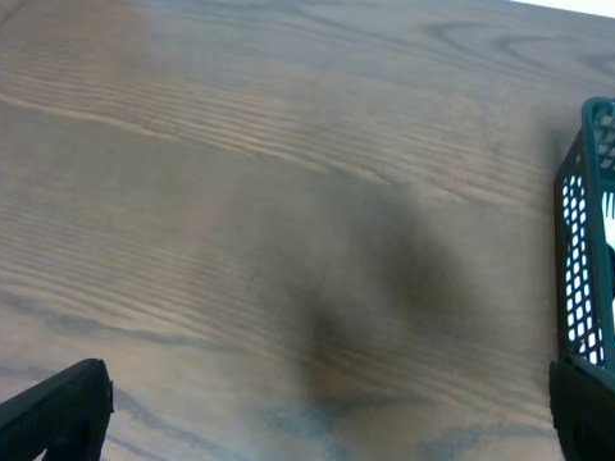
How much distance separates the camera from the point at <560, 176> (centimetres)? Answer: 36.7 centimetres
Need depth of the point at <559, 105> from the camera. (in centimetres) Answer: 43.2 centimetres
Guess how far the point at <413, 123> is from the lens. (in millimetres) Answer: 430 millimetres
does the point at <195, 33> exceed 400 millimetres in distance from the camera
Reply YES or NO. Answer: YES
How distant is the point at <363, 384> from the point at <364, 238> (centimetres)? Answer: 12.3 centimetres
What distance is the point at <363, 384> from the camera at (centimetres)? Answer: 30.6 centimetres
